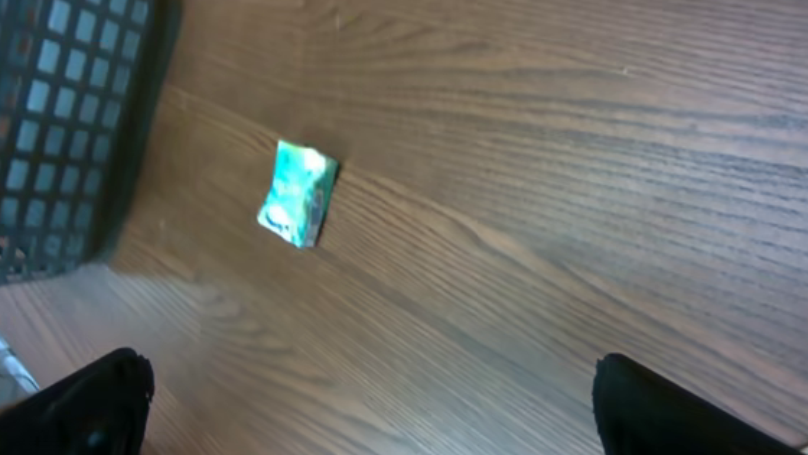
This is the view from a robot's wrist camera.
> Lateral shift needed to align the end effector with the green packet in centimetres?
left 6.7
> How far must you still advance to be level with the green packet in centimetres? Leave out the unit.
25.9
